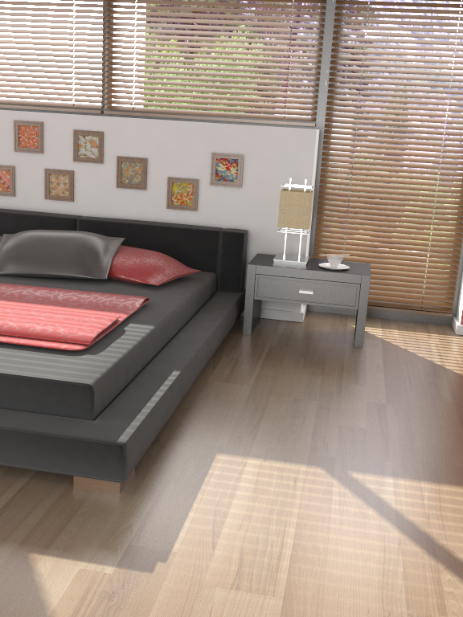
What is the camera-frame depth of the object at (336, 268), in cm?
414.9
